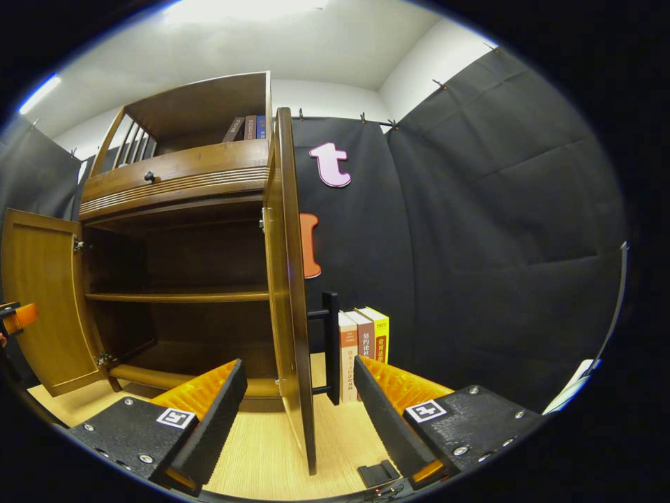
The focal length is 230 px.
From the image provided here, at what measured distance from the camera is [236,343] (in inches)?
26.83

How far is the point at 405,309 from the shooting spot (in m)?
1.05

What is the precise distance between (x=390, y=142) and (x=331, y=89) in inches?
42.23

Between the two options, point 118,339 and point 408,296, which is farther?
point 408,296

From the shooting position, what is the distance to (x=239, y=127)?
645mm

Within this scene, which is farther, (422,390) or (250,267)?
(250,267)

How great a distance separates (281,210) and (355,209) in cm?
92.7

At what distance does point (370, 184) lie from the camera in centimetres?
110.2

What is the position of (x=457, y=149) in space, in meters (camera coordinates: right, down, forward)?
(0.578, -0.512, 0.803)

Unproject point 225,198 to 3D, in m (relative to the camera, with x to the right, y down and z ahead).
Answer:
(-0.232, -0.133, 0.431)

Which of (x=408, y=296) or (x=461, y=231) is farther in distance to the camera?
(x=408, y=296)

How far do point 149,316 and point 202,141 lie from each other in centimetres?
90.9

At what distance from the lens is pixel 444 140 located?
33.72 inches

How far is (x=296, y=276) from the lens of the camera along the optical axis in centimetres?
15.5

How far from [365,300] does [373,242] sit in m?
0.32

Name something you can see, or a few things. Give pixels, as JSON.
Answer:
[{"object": "wooden floor", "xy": [264, 454]}]

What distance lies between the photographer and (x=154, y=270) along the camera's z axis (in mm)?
646

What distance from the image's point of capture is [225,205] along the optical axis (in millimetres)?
452
